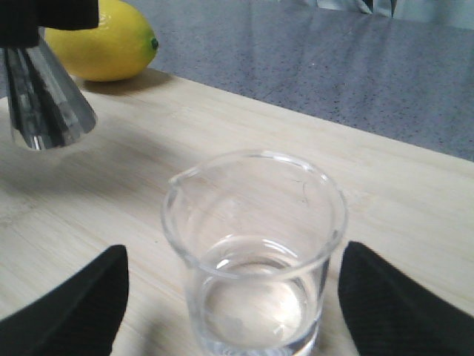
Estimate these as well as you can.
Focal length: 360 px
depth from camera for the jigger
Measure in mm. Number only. 179
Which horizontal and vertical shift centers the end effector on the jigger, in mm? left 91, then up 34
